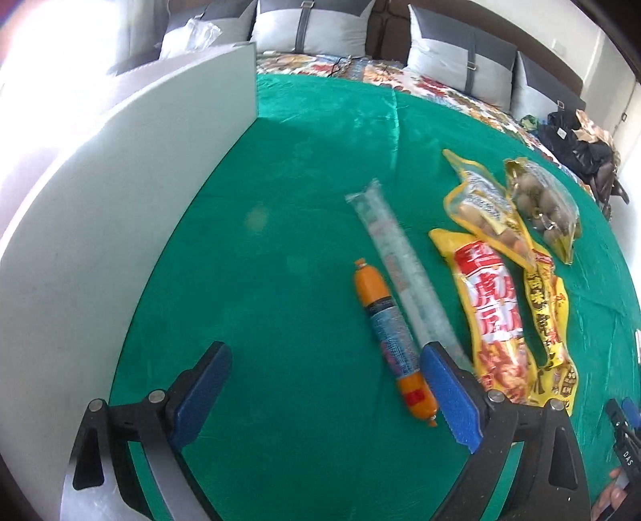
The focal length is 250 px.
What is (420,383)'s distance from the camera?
0.358ft

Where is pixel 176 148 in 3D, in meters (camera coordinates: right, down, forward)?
(-0.101, -0.087, 0.132)

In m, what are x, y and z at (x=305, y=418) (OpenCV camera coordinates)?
(-0.009, 0.072, 0.110)

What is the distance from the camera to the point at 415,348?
11.8 centimetres

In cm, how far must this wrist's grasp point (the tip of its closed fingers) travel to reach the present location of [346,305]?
2.5

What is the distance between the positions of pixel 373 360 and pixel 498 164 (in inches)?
13.32

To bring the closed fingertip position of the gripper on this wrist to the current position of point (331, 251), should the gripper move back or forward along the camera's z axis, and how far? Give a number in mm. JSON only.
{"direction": "forward", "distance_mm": 30}

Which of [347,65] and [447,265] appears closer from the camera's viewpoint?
[447,265]

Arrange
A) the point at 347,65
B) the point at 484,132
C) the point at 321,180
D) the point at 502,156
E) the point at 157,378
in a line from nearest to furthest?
the point at 157,378 < the point at 321,180 < the point at 502,156 < the point at 484,132 < the point at 347,65

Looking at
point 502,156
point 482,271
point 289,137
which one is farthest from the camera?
point 502,156

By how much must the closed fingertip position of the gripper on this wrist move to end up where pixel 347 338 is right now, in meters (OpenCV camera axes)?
(0.014, 0.000, 0.003)

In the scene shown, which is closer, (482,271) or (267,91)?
(482,271)

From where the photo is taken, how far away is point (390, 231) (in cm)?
17.1

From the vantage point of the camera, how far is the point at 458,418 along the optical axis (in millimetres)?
69

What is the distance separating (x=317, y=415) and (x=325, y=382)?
1.8cm

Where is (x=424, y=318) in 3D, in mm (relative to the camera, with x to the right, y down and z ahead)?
(61, 26, 139)

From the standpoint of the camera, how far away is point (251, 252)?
0.509 ft

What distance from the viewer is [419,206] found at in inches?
7.54

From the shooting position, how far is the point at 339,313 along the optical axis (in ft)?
0.46

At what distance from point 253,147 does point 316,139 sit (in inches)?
2.57

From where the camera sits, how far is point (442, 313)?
0.14 metres

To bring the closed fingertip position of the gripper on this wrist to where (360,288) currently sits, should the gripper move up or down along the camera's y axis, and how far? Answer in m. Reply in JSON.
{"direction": "up", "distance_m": 0.027}

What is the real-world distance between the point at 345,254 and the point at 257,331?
2.92 inches

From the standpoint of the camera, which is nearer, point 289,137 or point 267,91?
point 289,137

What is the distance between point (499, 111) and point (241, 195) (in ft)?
4.16

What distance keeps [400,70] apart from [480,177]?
3.210 feet

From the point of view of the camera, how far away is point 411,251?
166 millimetres
